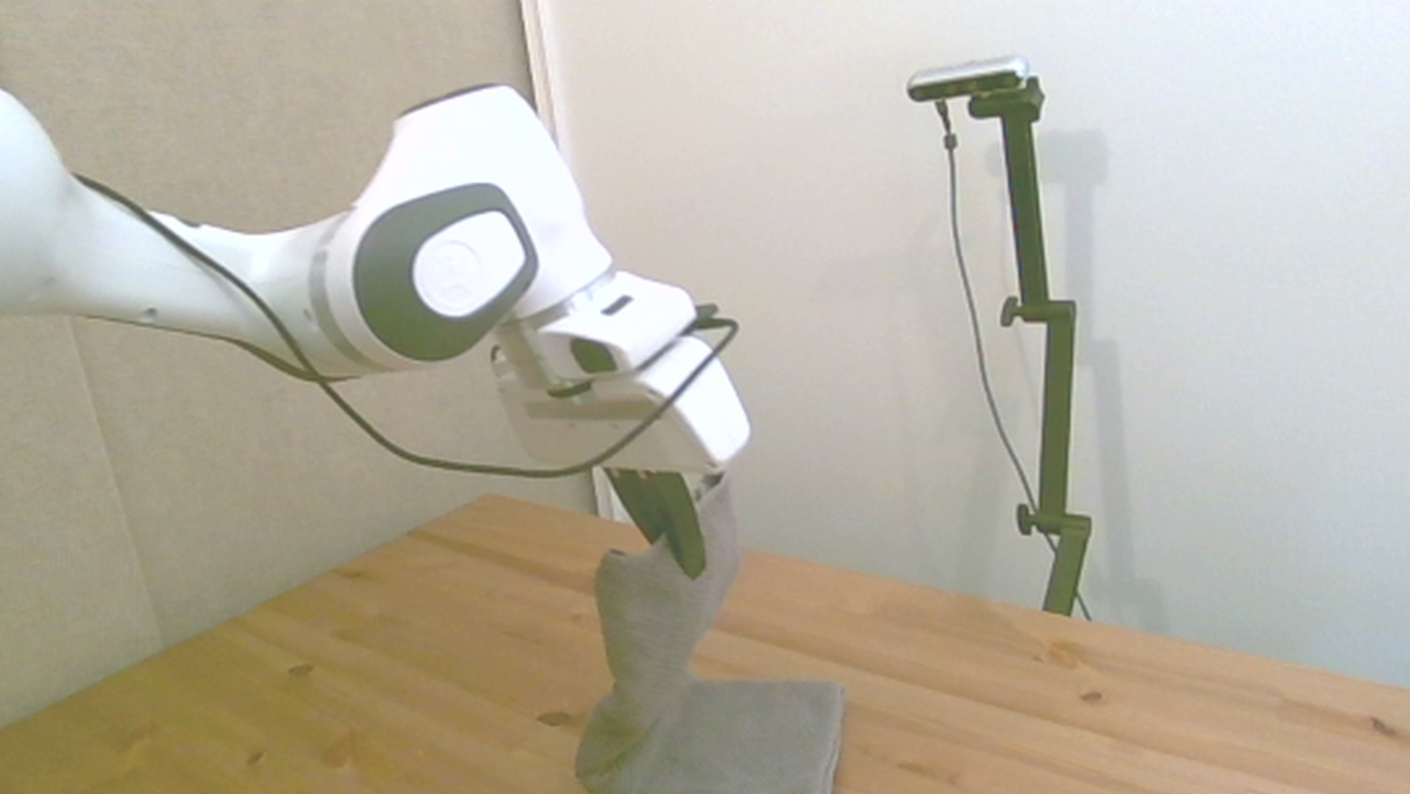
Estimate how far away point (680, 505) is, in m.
0.687
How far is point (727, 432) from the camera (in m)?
0.599
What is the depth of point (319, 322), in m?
0.556
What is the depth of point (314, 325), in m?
0.562
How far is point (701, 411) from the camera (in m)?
0.589
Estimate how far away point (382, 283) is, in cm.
51.7
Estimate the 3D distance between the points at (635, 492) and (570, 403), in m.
0.075
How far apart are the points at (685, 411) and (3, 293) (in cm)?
33.3
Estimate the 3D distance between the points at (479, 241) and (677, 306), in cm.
12.2
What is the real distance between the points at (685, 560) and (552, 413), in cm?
13.4
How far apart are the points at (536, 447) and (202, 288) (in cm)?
25.3
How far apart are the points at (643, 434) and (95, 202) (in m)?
0.322
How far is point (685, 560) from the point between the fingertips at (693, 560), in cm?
1.7
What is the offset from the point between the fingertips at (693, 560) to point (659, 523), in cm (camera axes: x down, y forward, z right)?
-2.8, -2.0, -2.4
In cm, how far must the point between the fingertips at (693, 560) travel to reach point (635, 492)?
6.8
